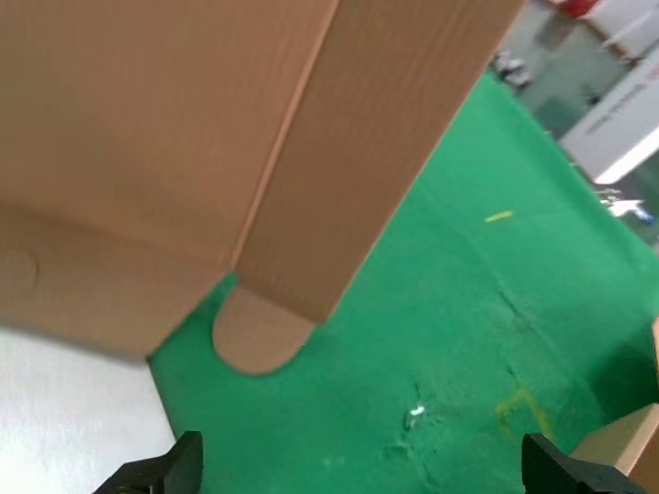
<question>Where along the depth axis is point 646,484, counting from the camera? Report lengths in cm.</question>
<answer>27.0 centimeters</answer>
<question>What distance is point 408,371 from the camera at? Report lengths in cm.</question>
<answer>25.9 centimeters</answer>
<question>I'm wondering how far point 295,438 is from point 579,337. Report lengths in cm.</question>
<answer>26.5 centimeters</answer>
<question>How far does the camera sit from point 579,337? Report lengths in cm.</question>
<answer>35.9 centimeters</answer>
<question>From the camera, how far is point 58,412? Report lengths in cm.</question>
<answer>16.9 centimeters</answer>
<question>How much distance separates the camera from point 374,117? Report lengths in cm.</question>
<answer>15.0 centimeters</answer>
